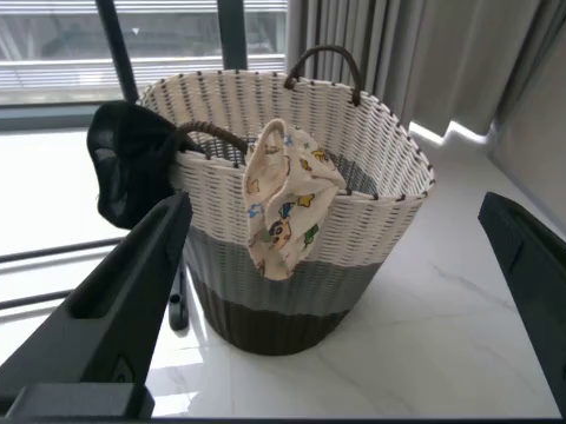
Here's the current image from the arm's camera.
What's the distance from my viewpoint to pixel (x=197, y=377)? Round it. 76 cm
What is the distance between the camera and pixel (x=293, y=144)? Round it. 43 cm
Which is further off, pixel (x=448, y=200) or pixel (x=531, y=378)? pixel (x=448, y=200)
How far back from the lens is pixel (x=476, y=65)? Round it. 122 cm
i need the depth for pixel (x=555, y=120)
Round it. 110 cm
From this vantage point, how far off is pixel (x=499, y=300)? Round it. 89 cm
